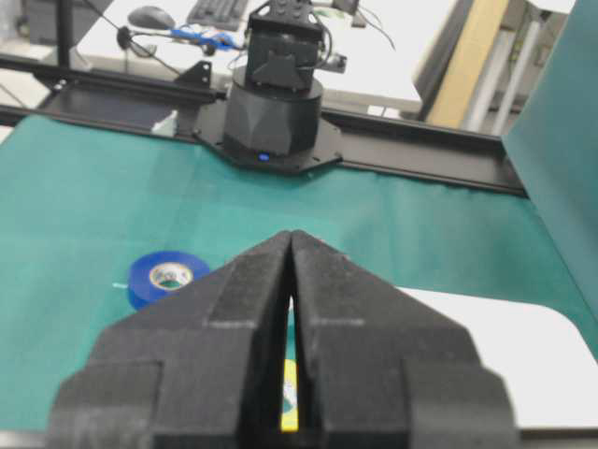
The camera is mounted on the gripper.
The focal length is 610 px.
What depth would a depth sensor at the camera report for point (58, 74)? Give it in cm.
Somewhere near 93.7 cm.

Any idea how far point (67, 307) is from point (202, 294)? Give it in cm.
It comes to 45.4 cm.

From where this photo was taken, how far away is point (193, 163)? Give it in cm.
Maybe 76.4 cm.

If you measured from the camera, how much farther would point (394, 176) be than point (97, 195)? Give it in cm.
Something like 15.6 cm.

Tell me the distance from the camera to point (202, 294). Give it in cm.
10.9 cm, roughly.

